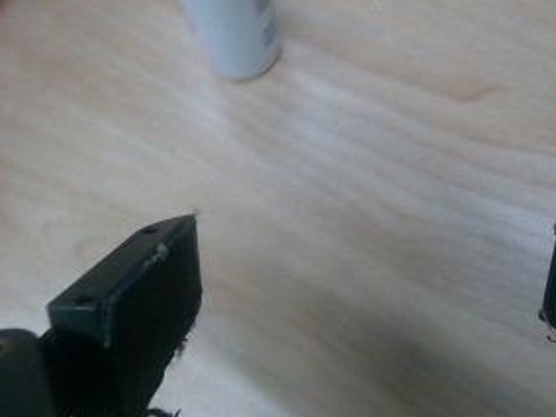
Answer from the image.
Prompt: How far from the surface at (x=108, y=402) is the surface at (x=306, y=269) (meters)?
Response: 0.09m.

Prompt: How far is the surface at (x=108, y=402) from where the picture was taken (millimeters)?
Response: 68mm.

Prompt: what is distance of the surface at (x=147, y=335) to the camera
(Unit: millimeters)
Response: 76mm.

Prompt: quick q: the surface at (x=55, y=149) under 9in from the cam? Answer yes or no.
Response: Yes.

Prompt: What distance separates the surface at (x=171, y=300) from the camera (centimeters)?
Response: 9cm.

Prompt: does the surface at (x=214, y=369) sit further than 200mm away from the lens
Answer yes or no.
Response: No.

